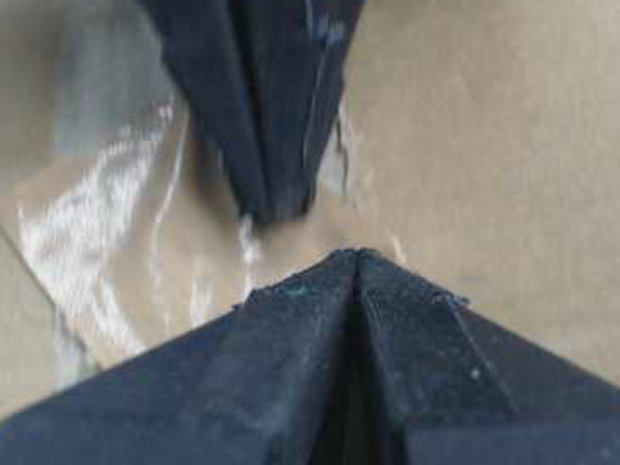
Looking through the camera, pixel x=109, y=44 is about 18.3 cm away.
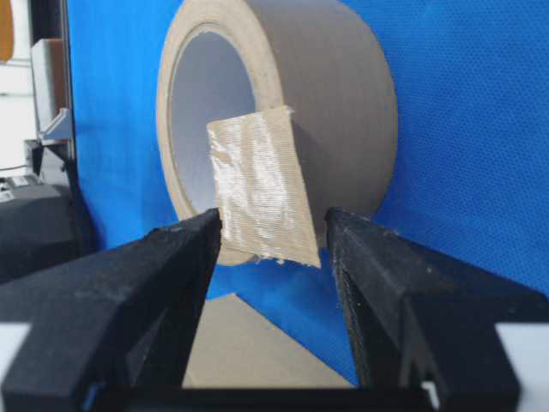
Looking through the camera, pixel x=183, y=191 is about 23.9 cm away.
